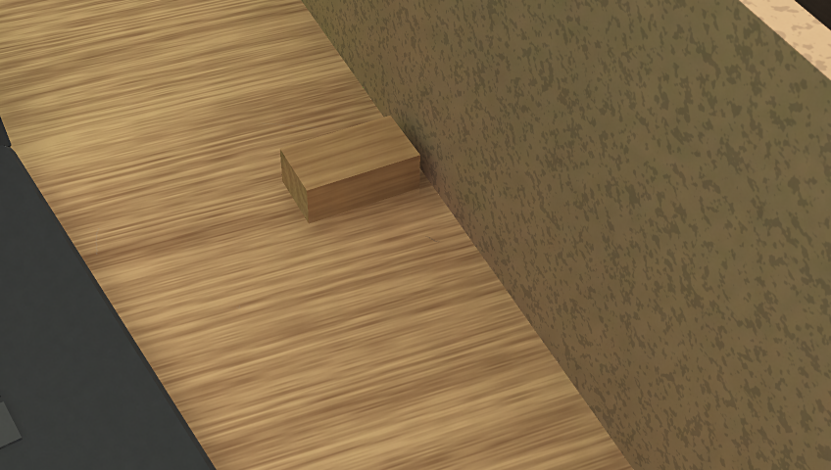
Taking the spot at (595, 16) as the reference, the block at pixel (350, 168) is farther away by 13cm.
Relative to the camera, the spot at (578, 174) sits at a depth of 36cm.
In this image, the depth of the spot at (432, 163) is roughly 46cm.
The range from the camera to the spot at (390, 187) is 46cm.
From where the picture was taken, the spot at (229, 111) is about 50cm away.
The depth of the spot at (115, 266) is 44cm.
